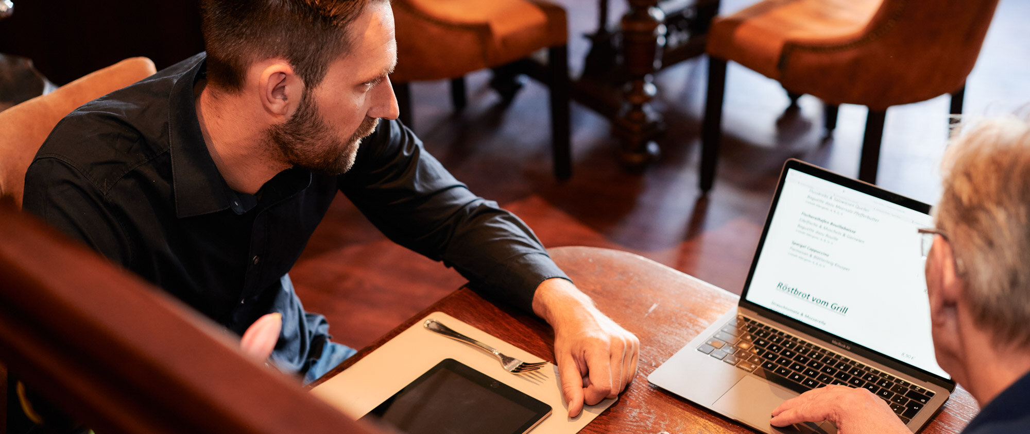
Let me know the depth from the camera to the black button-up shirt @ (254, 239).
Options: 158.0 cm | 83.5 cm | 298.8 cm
158.0 cm
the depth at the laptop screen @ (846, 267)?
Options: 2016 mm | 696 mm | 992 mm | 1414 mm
1414 mm
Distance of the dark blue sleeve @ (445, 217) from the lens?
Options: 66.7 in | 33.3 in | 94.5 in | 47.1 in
66.7 in
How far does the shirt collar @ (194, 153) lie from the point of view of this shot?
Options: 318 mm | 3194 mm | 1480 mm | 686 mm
1480 mm
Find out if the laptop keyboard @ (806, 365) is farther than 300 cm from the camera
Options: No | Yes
No
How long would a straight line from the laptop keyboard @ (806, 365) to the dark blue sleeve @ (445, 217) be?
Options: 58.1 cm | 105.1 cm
58.1 cm
